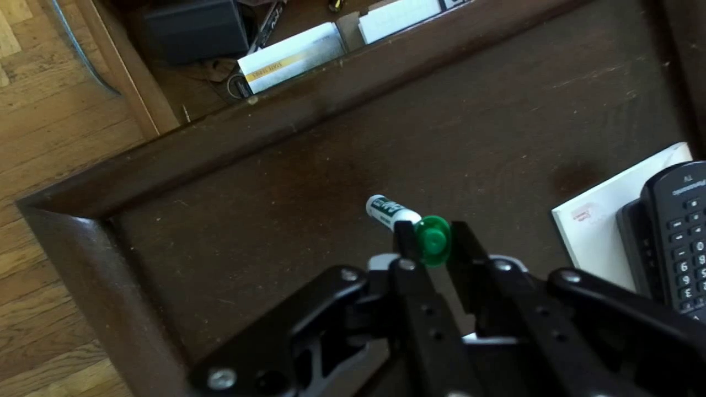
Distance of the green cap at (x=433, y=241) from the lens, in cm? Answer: approximately 16.0 centimeters
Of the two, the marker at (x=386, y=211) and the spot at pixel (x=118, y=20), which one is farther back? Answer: the spot at pixel (x=118, y=20)
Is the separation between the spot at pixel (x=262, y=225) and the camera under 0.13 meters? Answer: no
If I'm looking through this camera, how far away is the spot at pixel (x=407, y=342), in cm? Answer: approximately 9.0 centimeters
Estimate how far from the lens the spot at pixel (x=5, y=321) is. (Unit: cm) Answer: approximately 92.7 centimeters
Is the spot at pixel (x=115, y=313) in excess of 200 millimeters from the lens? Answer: yes
